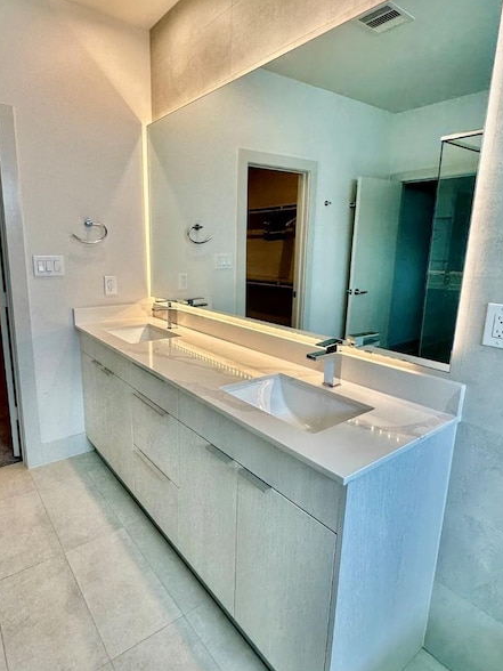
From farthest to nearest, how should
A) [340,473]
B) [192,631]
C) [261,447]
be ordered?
[192,631] > [261,447] > [340,473]

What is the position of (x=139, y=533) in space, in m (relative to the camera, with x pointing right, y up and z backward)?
(-0.53, -0.93, -1.80)

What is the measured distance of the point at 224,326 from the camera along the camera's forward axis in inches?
78.8

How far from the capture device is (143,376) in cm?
161

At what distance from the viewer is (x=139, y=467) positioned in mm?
1778

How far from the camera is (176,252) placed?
7.53ft

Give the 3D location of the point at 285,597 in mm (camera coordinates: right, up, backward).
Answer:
(86, -710, -1084)

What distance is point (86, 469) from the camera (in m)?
2.27

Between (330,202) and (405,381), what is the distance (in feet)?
2.41

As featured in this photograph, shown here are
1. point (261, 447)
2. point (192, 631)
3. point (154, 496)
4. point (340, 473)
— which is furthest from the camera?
point (154, 496)

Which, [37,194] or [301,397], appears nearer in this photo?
[301,397]

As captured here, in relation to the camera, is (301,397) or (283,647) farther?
(301,397)

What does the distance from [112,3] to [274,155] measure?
50.6 inches

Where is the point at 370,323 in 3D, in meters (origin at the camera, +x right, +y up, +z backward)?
(0.41, 0.04, -1.41)

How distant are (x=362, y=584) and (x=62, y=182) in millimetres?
2223

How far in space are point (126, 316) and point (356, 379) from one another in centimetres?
157

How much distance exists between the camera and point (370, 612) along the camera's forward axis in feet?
3.48

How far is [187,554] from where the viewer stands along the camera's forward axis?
1513 millimetres

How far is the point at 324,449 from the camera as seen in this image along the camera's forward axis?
956mm

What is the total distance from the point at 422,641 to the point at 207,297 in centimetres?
168

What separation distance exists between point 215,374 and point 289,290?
530mm

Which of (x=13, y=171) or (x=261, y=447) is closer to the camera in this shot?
(x=261, y=447)

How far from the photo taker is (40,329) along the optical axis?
6.90 feet
